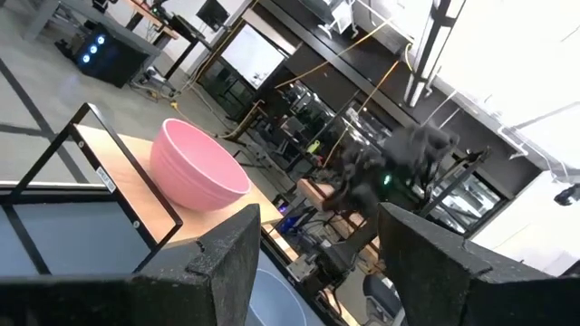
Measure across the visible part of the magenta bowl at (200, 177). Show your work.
Real size ≈ 12.5 cm
Edge pixels: (157, 134), (227, 204)
Apparent size = sqrt((227 - 157)^2 + (204 - 134)^2) = 99 px
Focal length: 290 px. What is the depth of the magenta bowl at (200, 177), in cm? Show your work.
Distance = focal length * real size / apparent size = 290 * 12.5 / 99 = 36.6 cm
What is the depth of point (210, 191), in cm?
35.1
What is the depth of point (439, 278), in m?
0.07
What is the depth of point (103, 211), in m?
0.49
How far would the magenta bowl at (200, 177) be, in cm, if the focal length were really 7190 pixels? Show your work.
Distance = focal length * real size / apparent size = 7190 * 12.5 / 99 = 907.8 cm
